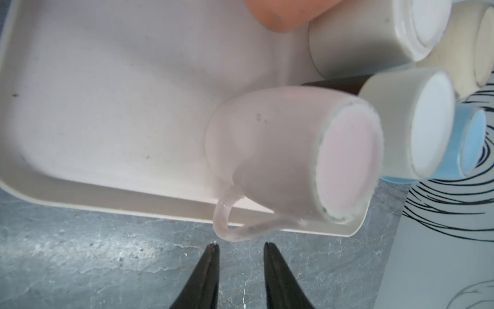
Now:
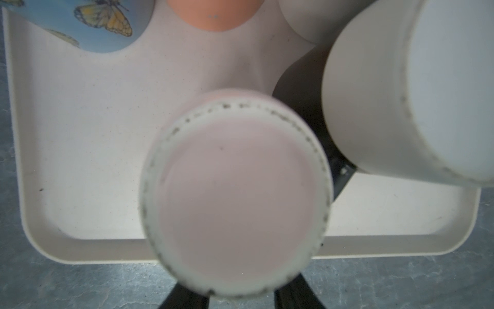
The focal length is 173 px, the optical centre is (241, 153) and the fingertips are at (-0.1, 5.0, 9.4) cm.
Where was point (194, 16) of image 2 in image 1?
[260, 5]
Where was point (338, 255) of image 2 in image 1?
[299, 230]
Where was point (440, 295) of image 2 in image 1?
[338, 266]
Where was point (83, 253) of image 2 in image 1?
[58, 194]
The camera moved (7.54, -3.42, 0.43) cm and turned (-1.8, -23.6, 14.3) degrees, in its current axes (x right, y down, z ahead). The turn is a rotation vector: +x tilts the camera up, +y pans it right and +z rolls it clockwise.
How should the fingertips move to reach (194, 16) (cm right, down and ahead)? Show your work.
In image 1: (260, 5)
Lens distortion: small
With the camera's turn undone = (260, 5) rotated by (1.8, 23.6, -14.3) degrees = (295, -29)
Disparity in x = 295 − 194 = 101 px
Pixels from centre = 295 − 241 = 54 px
Depth = (focal length × move right − pixels from centre × move ahead) / disparity = (173 × 7.54 − 54 × 0.43) / 101 = (1304.42 − 23.22) / 101 = 1281.2 / 101 = 12.7 cm
Right of the camera ≈ -3.5 cm
Down from the camera ≈ -9.5 cm
From the fingertips = (right, down, depth) − fingertips = (-3.5, -9.5, 12.7) − (-0.1, 5.0, 9.4) = (-3.4, -14.5, 3.3) cm
Would closing now pinch that exact spot? no
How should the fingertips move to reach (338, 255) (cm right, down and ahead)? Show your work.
In image 1: (299, 230)
Lens distortion: small
With the camera's turn undone = (299, 230) rotated by (1.8, 23.6, -14.3) degrees = (420, 214)
Disparity in x = 420 − 338 = 82 px
Pixels from centre = 420 − 241 = 179 px
Depth = (focal length × move right − pixels from centre × move ahead) / disparity = (173 × 7.54 − 179 × 0.43) / 82 = (1304.42 − 76.97) / 82 = 1227.45 / 82 = 15.0 cm
Right of the camera ≈ 8.5 cm
Down from the camera ≈ 8.4 cm
From the fingertips = (right, down, depth) − fingertips = (8.5, 8.4, 15.0) − (-0.1, 5.0, 9.4) = (8.6, 3.4, 5.6) cm
Would closing now pinch that exact spot? no
